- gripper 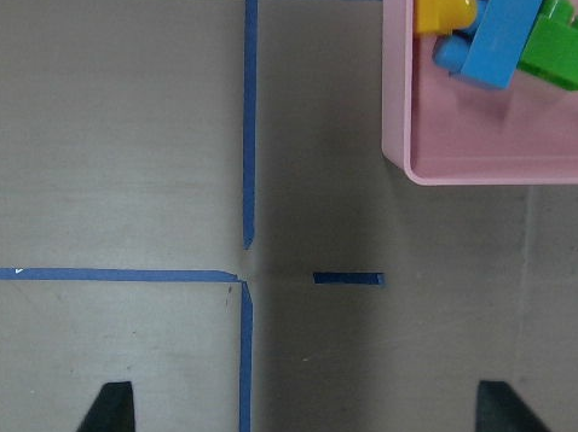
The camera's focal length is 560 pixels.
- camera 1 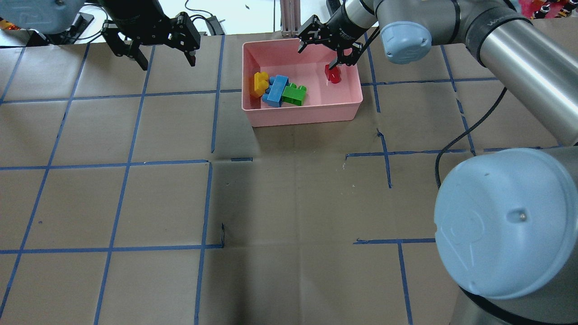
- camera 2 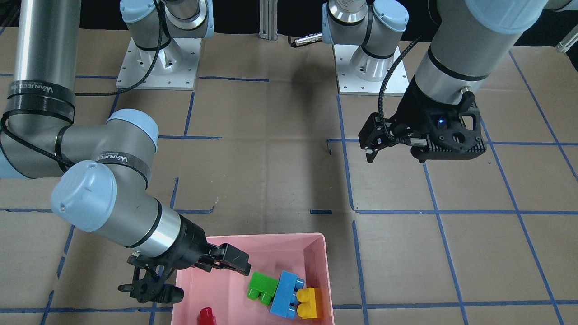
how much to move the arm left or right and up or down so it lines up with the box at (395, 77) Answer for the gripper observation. In the wrist camera view, aligning the jaws with the box at (395, 77) takes a move of 8.0 centimeters to the right and 11.0 centimeters up.
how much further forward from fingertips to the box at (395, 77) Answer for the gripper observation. In the gripper's forward direction, the gap from the tips to the box at (395, 77) measures 26.2 centimeters.
